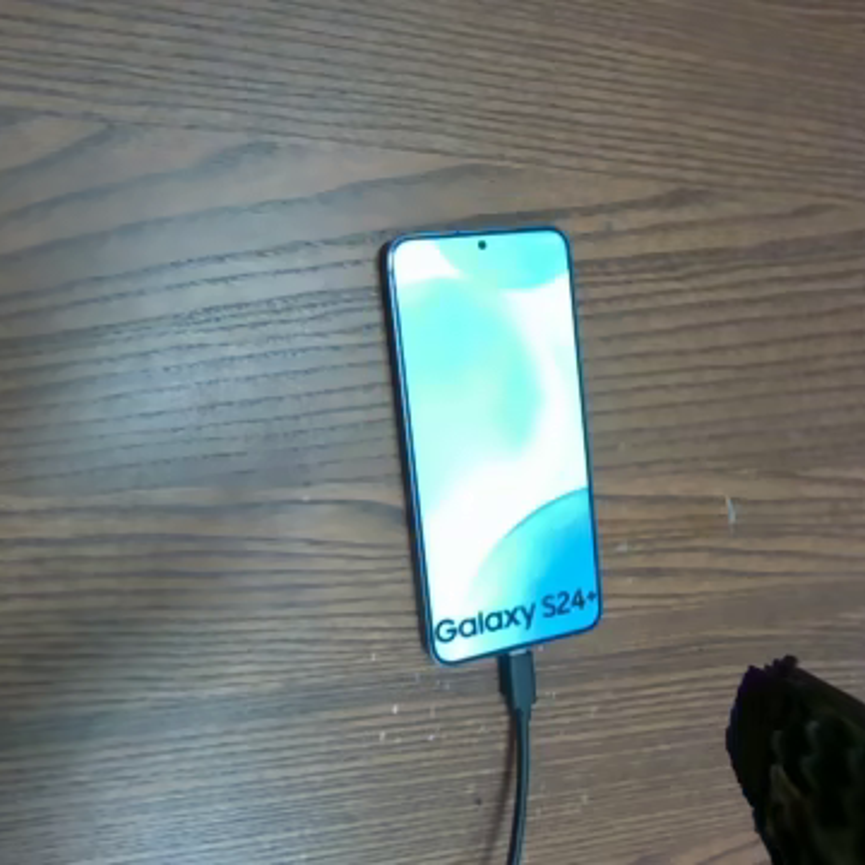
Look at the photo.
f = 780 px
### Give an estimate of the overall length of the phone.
0.15 metres

